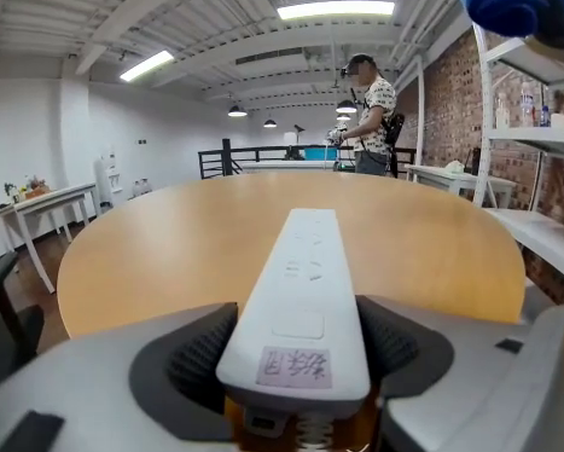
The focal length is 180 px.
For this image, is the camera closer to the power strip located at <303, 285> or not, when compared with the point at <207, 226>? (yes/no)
Yes
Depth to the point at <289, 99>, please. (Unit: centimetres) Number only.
424.3
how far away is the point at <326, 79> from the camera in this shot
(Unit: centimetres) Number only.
301.2
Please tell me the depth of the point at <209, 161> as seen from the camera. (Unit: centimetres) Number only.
335.5
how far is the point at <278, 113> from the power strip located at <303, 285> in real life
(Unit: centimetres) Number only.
535.2
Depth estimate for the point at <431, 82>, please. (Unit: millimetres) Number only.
1758
